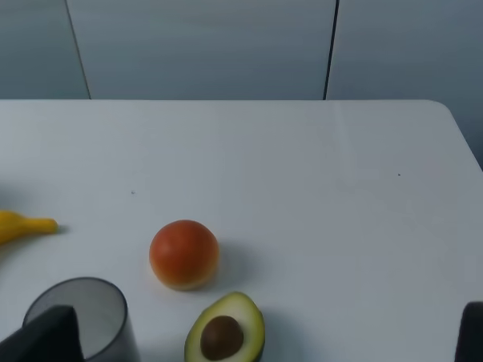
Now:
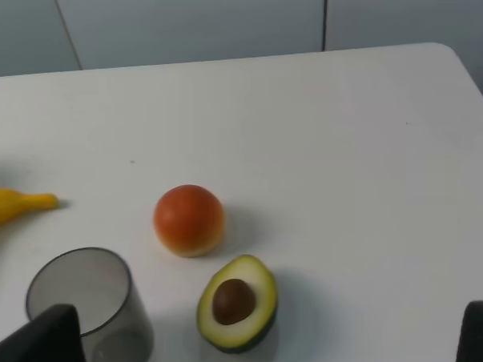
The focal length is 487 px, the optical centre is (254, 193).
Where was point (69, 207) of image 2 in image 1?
[67, 233]
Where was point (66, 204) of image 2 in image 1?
[64, 230]
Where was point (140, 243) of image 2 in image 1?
[135, 273]
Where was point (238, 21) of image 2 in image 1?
[243, 64]
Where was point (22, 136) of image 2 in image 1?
[28, 160]
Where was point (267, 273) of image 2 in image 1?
[257, 311]
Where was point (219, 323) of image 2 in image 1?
[207, 358]
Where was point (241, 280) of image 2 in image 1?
[231, 317]
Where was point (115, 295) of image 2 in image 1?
[108, 324]
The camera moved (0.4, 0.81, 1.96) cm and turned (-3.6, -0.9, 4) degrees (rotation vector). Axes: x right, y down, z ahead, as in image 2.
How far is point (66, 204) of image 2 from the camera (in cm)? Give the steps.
Same point in image 1: (64, 230)
Lens distortion: small
With the camera's turn undone = (64, 230) rotated by (3.6, 0.9, -4) degrees = (75, 212)
Shift in x = 75 - 66 = 9 px, too small to triangulate
Depth: about 50.4 cm
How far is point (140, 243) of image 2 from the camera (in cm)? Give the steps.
Same point in image 1: (135, 273)
Lens distortion: small
With the camera's turn undone = (135, 273) rotated by (3.6, 0.9, -4) degrees = (149, 249)
Shift in x = 149 - 140 = 9 px, too small to triangulate
Depth: about 46.7 cm
